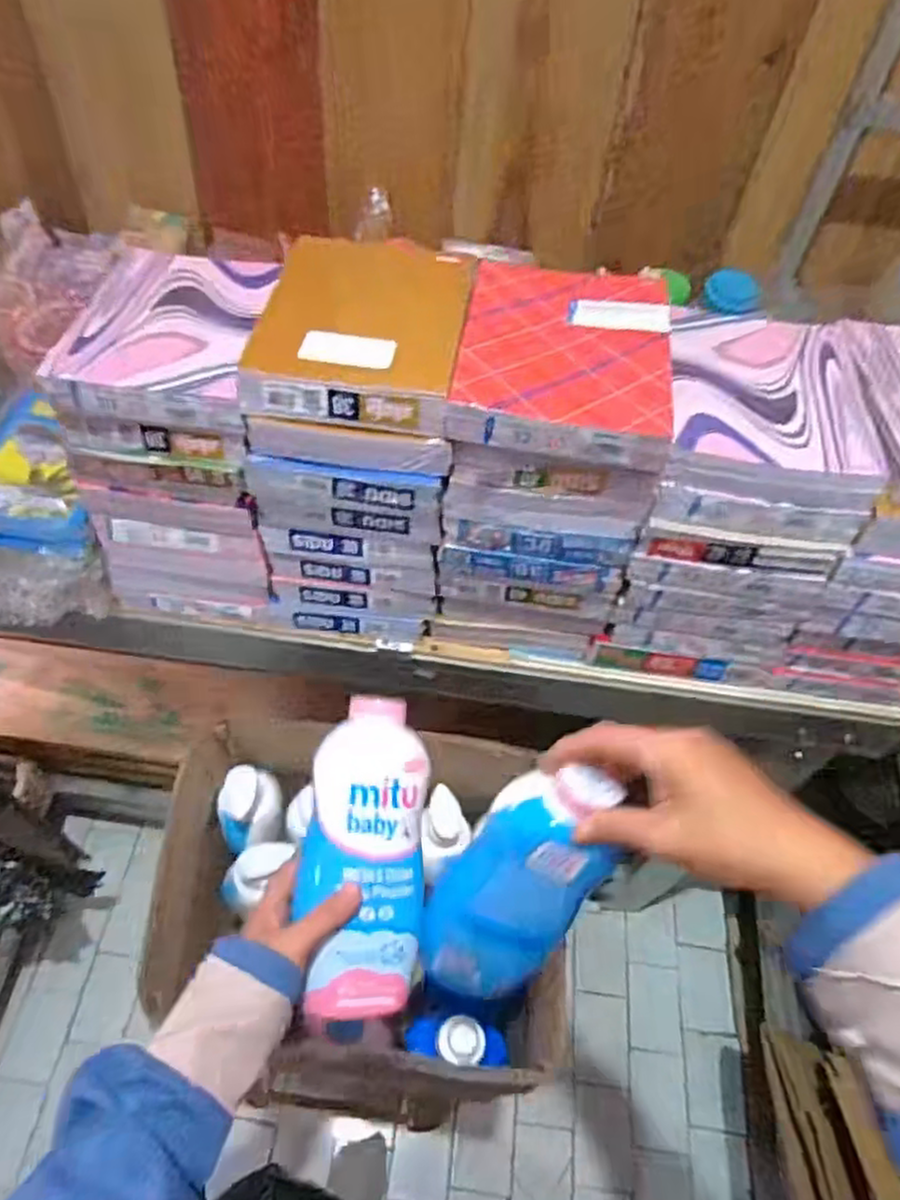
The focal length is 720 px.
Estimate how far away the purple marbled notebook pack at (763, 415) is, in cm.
59.9
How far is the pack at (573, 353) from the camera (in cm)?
57.3
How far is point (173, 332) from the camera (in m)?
0.595
